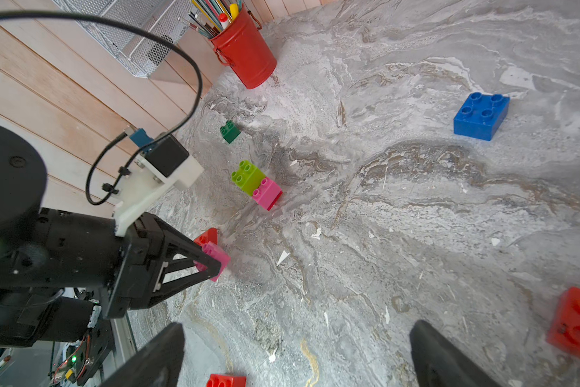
In this photo, of the blue brick at pixel [482, 113] and the lime green brick at pixel [247, 176], the more distant one is the lime green brick.
Seen from the camera, the pink brick at pixel [269, 191] lies at a depth of 12 inches.
